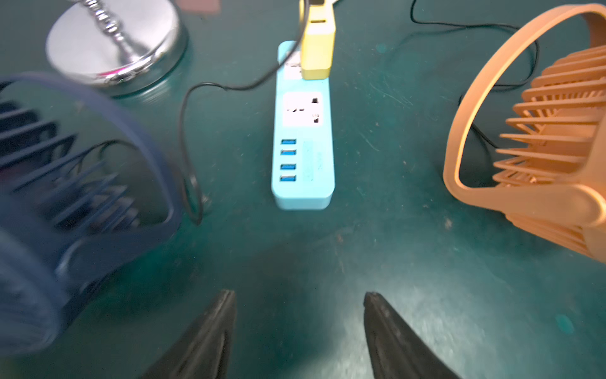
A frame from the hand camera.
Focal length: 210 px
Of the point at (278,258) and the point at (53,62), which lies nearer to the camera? Weighing the point at (278,258) against the point at (53,62) for camera distance, the nearer is the point at (278,258).
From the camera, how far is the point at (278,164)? The distance between the camera and the point at (278,164) comes out to 0.166 m.
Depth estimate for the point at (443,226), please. The point at (443,226) appears at a camera distance of 0.177 m.
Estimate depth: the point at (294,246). The point at (294,246) lies at roughly 0.174 m from the camera.
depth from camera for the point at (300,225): The scene depth at the point at (300,225) is 0.180 m.
